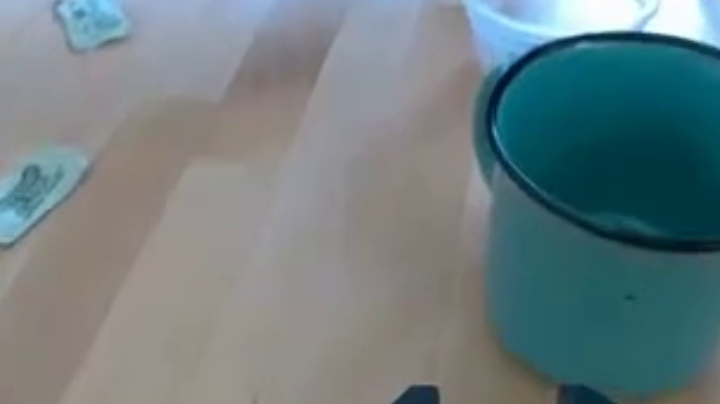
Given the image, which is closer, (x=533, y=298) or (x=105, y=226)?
(x=533, y=298)

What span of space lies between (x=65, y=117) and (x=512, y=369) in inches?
11.01

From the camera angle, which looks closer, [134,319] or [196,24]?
[134,319]

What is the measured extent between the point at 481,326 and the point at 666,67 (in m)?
0.127

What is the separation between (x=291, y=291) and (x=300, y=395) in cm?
5.5

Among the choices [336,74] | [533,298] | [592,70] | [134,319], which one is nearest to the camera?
[533,298]

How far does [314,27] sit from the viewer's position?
0.498 meters

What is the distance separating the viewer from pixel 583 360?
275mm

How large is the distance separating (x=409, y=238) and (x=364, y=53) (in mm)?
157

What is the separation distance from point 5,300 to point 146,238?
65 mm

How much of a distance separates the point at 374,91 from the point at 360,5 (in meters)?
0.096

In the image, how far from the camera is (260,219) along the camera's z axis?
37.2cm

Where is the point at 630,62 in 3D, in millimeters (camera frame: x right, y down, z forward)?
(106, -54, 301)

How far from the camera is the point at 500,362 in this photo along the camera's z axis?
1.007 feet

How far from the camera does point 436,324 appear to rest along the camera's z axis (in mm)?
322

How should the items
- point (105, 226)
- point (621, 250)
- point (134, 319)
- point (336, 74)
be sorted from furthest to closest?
point (336, 74)
point (105, 226)
point (134, 319)
point (621, 250)

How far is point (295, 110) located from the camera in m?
0.436

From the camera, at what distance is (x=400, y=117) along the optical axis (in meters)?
0.429

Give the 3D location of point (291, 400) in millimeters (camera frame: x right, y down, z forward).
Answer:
(-27, 78, 297)

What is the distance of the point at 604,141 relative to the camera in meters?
0.317

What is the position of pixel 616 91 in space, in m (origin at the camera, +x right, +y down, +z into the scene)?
(0.102, -0.043, 0.306)

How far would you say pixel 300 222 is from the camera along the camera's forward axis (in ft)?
1.213

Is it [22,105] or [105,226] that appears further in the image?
[22,105]
